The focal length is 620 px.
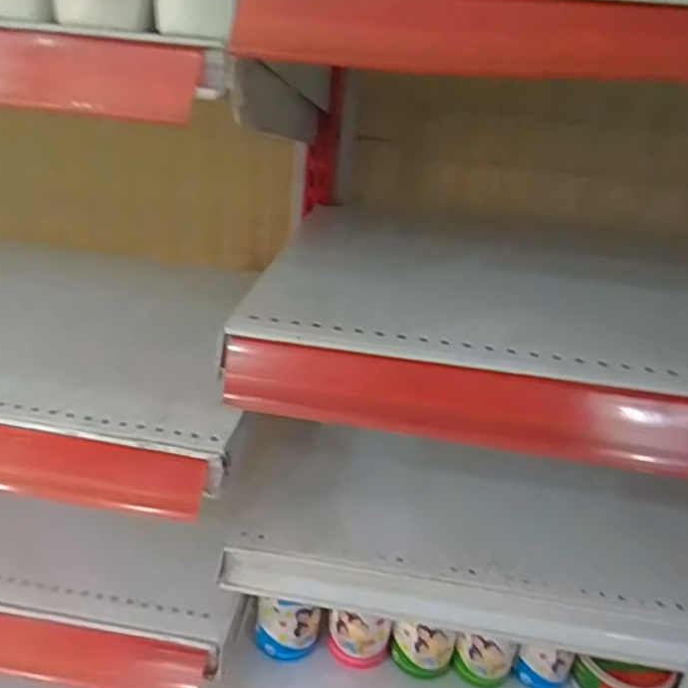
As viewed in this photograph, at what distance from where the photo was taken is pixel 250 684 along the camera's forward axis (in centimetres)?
50.8

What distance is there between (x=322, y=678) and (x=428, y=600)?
5.90 inches

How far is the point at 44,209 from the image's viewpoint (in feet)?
2.498

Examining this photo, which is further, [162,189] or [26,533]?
[162,189]

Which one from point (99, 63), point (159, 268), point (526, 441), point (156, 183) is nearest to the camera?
point (99, 63)

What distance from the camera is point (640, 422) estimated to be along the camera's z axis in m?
0.336

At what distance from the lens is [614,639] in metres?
0.423

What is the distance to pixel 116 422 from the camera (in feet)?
1.351

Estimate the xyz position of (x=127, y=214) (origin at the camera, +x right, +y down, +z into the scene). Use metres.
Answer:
(-0.269, -0.161, 0.760)

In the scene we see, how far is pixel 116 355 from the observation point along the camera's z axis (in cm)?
51.6

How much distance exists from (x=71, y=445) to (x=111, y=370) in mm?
97

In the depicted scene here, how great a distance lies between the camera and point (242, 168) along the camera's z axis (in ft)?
2.374

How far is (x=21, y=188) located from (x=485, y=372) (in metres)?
0.660

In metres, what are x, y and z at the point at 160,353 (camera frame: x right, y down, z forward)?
(-0.157, 0.008, 0.526)

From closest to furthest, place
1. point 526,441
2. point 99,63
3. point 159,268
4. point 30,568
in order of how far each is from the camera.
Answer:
point 99,63
point 526,441
point 30,568
point 159,268

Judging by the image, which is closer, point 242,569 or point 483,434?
point 483,434

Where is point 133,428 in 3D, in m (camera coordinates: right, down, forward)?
(-0.139, 0.056, 0.409)

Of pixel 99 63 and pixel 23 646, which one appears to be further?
pixel 23 646

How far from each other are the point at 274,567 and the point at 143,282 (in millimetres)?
340

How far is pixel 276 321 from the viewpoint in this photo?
1.214 feet

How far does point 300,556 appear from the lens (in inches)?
17.42

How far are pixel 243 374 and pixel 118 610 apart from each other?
10.62 inches
